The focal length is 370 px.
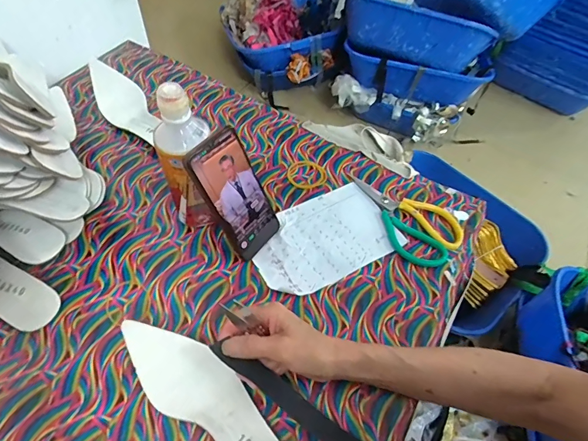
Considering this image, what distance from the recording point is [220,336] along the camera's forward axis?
1.282 feet

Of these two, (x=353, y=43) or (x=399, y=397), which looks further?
(x=353, y=43)

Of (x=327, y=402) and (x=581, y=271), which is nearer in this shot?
(x=327, y=402)

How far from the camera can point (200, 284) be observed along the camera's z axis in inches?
18.47

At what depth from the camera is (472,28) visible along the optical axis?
4.814ft

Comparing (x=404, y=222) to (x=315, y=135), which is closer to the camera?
(x=404, y=222)

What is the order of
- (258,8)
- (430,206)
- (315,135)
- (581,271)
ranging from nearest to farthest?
(430,206)
(315,135)
(581,271)
(258,8)

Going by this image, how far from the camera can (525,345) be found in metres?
1.15

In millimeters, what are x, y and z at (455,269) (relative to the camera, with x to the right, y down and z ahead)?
(226, 68, 516)

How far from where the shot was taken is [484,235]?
49.58 inches

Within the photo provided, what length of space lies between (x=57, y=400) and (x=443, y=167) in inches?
54.11

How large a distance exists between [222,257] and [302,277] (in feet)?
0.36

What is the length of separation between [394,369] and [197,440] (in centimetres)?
21.5

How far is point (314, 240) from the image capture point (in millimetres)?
521

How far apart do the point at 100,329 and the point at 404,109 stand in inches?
61.64

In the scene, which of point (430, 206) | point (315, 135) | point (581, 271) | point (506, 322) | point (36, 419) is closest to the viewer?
point (36, 419)

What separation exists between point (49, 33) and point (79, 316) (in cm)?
51.3

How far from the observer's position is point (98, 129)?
24.44 inches

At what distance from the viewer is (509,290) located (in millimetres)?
1176

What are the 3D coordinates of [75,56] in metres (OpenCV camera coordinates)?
(-0.408, -0.308, 0.690)

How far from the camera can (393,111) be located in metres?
1.67

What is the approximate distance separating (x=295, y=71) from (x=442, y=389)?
1553 mm

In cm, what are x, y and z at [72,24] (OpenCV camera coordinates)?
(-40.1, -35.4, 66.8)
